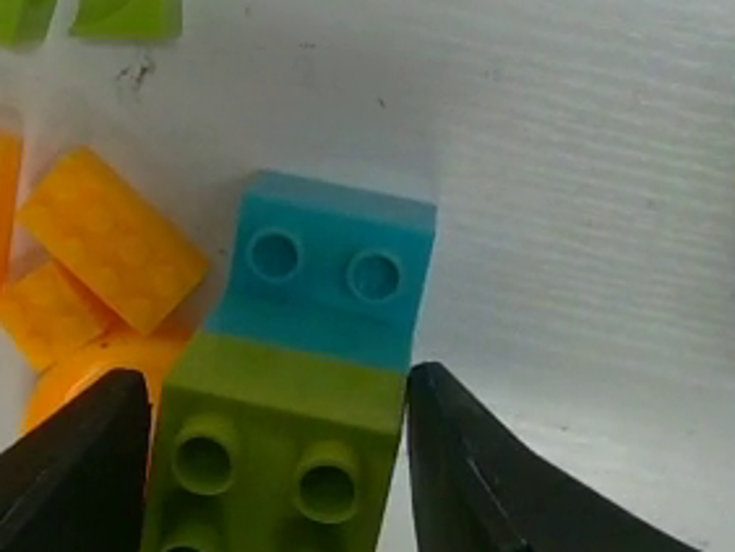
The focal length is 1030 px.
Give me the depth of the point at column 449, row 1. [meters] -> 0.17
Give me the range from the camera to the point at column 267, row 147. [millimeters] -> 179
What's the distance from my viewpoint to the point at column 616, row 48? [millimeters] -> 169
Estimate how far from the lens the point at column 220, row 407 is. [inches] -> 5
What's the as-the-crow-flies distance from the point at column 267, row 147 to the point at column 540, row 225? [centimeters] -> 5
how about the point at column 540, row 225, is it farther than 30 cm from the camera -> No.
